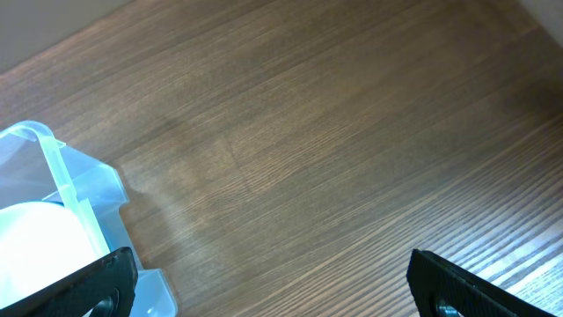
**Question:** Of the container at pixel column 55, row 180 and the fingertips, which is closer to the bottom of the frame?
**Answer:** the fingertips

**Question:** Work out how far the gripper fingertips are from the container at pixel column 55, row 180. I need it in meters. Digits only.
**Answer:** 0.28

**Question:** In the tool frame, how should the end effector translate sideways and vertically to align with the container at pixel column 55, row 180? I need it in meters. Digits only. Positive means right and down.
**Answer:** [-0.22, 0.06]

